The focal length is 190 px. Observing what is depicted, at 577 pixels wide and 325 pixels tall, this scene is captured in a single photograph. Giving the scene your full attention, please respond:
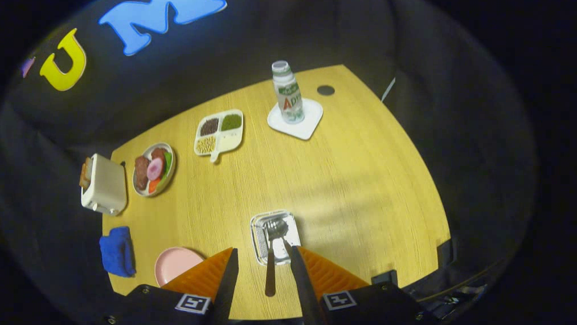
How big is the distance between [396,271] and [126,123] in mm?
1024

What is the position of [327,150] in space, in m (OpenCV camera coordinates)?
(0.093, -0.034, 0.434)

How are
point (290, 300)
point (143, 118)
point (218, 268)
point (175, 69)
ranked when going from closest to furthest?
1. point (218, 268)
2. point (290, 300)
3. point (175, 69)
4. point (143, 118)

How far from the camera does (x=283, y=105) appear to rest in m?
0.410

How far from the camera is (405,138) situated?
1.343 ft

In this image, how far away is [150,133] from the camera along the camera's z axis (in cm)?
61.8

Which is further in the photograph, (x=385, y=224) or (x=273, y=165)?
(x=273, y=165)

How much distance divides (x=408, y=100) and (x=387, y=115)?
0.645 feet

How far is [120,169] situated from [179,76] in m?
0.462

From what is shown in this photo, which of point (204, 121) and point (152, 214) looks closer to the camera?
point (152, 214)

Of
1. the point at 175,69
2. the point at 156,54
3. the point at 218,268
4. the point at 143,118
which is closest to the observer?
the point at 218,268

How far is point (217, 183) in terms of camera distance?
442mm

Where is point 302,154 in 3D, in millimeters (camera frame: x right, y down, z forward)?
(33, -23, 441)

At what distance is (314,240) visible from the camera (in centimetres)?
33.6

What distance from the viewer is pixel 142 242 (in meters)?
0.376

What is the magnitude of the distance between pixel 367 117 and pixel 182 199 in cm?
55.5

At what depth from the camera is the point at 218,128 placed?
52.0cm

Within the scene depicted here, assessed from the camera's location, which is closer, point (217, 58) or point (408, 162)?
point (408, 162)

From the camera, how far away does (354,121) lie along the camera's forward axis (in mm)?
459

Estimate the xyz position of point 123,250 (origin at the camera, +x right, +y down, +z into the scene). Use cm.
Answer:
(-48.4, 29.0, 32.7)

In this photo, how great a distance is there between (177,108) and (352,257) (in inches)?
29.85

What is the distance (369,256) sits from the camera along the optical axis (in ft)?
0.983

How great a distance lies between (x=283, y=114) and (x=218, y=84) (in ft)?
0.980
